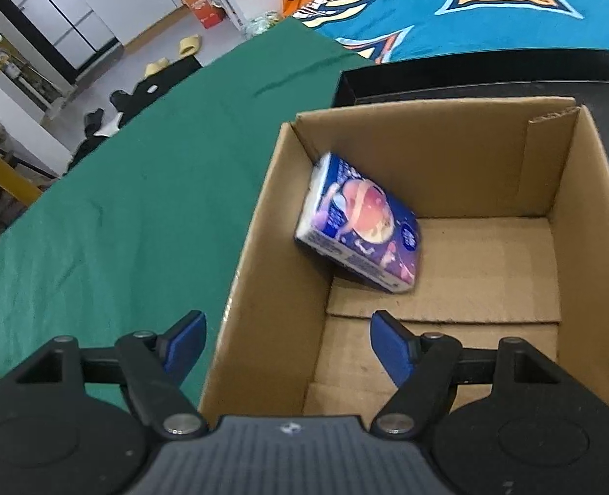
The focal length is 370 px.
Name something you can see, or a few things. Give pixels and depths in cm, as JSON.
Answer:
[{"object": "green cloth", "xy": [123, 198], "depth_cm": 42.0}, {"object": "blue printed tissue pack", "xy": [360, 230], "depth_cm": 18.1}, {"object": "open cardboard box", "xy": [450, 149], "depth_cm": 16.8}]

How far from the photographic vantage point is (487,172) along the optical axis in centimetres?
17.3

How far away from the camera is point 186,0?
5.137ft

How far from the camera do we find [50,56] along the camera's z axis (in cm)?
221.0

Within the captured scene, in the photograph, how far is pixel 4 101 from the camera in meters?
1.137

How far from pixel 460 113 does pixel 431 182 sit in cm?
5.2

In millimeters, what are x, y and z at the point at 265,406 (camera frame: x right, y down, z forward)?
(-18, 76, 161)

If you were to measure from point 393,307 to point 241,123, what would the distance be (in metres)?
0.278

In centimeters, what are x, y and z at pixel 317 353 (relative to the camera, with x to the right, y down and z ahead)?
(0.8, 6.4, 21.3)

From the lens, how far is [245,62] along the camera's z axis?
449 mm

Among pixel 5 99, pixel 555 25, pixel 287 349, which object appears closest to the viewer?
pixel 287 349

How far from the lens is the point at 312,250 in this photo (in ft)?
0.659

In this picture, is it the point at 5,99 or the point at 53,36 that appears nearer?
the point at 5,99

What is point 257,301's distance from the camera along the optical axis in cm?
15.5

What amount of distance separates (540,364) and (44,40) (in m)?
3.468

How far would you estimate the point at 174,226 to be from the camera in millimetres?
350

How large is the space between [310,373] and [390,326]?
0.101 m

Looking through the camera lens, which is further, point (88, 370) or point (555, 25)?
point (555, 25)
